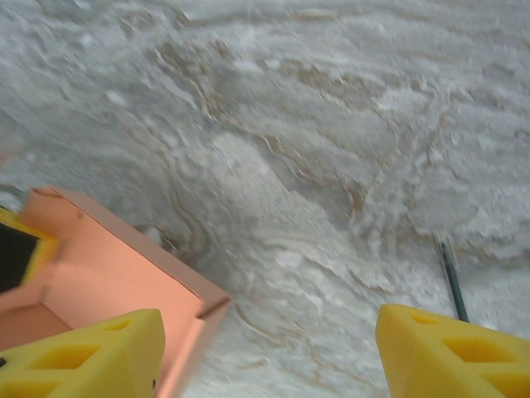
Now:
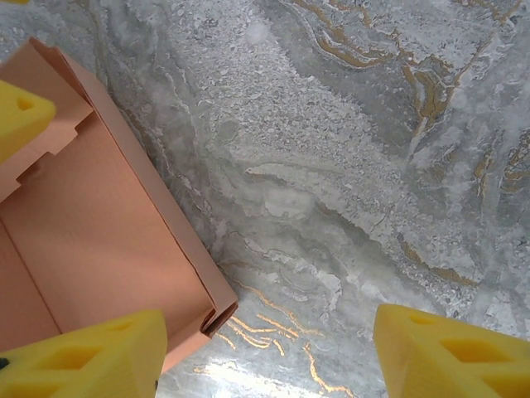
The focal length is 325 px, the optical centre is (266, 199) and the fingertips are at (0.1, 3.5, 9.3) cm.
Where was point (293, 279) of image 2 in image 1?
[295, 301]
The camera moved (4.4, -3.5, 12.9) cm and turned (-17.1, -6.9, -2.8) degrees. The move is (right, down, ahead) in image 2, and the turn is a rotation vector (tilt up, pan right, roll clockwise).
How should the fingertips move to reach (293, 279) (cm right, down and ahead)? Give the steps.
In image 1: (295, 301)
Lens distortion: small
With the camera's turn undone = (295, 301) rotated by (17.1, 6.9, 2.8) degrees = (330, 204)
Parallax in y = 204 - 279 = -75 px
Pixels from centre = 204 - 199 = 5 px
Depth = (focal length * move down - pixels from centre * move ahead) / parallax = (325 * (-3.5) - 5 * 12.9) / (-75) = (-1137.5 - 64.5) / (-75) = -1202 / (-75) = 16.0 cm
Right of the camera = (x - centre x) * depth / focal length = (293 - 266) * 16.0 / 325 = 1.3 cm
Down from the camera = (y - centre y) * depth / focal length = (279 - 199) * 16.0 / 325 = 3.9 cm
From the fingertips = (right, down, depth) - fingertips = (1.3, 3.9, 16.0) - (0.1, 3.5, 9.3) = (1.2, 0.4, 6.7) cm
Between the fingers? no
